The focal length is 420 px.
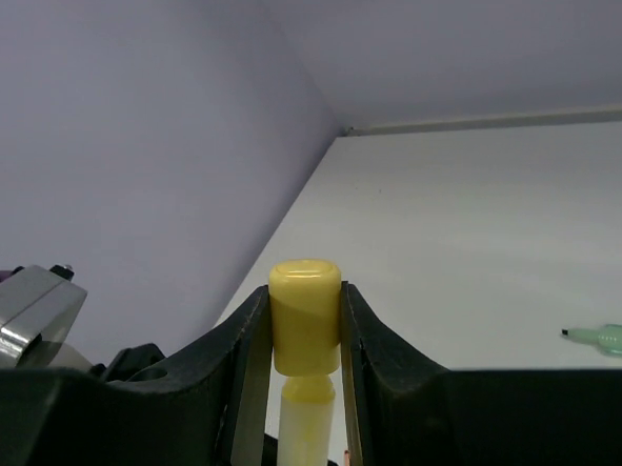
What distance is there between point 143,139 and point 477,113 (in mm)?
518

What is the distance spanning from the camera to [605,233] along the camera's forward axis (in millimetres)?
434

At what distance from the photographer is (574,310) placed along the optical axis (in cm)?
40.2

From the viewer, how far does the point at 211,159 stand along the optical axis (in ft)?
2.282

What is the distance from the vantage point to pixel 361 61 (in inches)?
27.69

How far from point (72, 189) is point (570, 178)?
2.096 ft

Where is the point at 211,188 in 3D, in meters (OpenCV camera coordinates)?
(-0.166, -0.074, 0.701)

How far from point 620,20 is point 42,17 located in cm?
67.8

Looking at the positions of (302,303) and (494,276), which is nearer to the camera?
(302,303)

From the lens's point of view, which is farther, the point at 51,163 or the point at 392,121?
the point at 392,121

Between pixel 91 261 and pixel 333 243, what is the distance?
13.89 inches

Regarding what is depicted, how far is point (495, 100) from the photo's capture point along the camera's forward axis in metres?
0.627

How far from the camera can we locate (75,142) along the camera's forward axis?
0.556m

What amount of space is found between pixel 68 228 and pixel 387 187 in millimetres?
469

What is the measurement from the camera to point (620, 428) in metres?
0.030

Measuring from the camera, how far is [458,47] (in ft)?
1.929

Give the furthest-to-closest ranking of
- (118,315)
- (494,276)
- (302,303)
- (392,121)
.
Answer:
(392,121), (118,315), (494,276), (302,303)

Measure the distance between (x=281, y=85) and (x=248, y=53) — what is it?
8.4 centimetres

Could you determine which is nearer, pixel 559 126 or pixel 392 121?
pixel 559 126

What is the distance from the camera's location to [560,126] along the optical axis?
0.558 m

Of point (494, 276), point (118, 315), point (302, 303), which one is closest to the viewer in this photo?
point (302, 303)

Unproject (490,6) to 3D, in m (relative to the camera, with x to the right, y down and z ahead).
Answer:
(0.226, -0.284, 0.518)

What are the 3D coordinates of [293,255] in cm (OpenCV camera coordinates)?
(-3.0, 3.7, 70.4)
